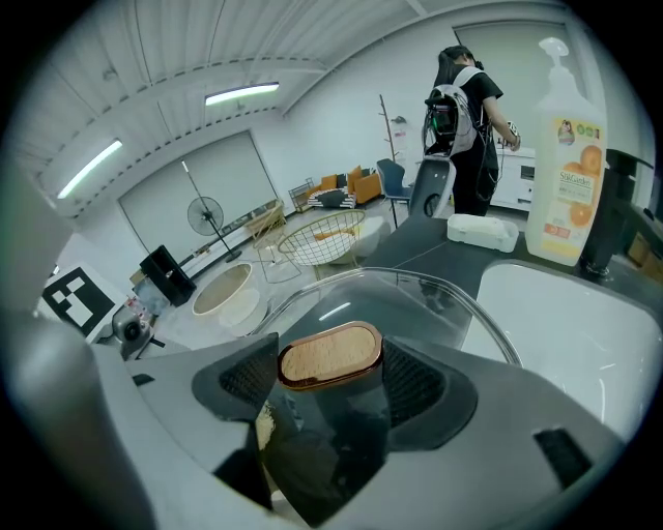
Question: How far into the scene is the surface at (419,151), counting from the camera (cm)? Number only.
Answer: 192.7

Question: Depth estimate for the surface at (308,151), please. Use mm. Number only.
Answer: 3560

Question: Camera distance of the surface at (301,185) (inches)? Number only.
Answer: 165.7

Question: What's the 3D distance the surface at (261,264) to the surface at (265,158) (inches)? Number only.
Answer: 120.8

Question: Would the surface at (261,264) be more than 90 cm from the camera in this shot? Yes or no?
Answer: yes

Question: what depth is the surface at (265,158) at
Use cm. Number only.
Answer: 350.7

